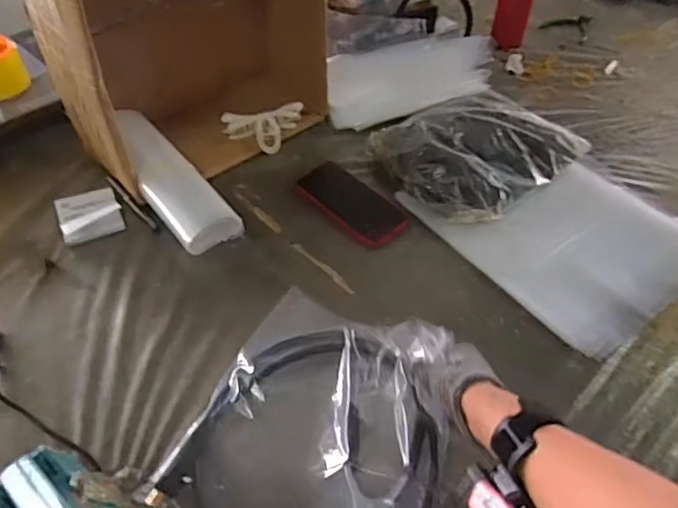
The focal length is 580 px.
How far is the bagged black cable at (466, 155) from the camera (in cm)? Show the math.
Edge pixels: (368, 140), (589, 149)
Physical span ≈ 32.7 cm
Apparent span = √((589 − 368)² + (149 − 140)²) = 221 px
Depth = focal length × physical span ÷ apparent span = 580 × 32.7 ÷ 221 = 85.8 cm
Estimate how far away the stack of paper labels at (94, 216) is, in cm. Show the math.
Edge pixels: (58, 224), (121, 208)
Physical span ≈ 8.8 cm
Apparent span = √((121 − 58)² + (224 − 208)²) = 65 px
Depth = focal length × physical span ÷ apparent span = 580 × 8.8 ÷ 65 = 78.5 cm
